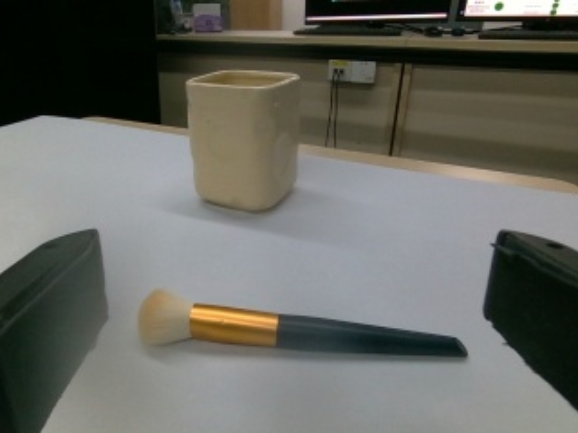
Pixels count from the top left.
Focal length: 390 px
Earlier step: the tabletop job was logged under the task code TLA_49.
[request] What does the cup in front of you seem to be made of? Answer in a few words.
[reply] Glazed ceramic, it seems
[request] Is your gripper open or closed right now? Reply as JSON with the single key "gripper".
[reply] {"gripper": "open"}
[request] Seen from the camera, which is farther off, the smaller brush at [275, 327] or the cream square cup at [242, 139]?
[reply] The cream square cup
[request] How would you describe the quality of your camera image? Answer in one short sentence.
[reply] The image is a little soft and grainy, but the main objects are easy to make out.
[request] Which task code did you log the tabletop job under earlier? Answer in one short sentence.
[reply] The job was logged under task code TLA_49.
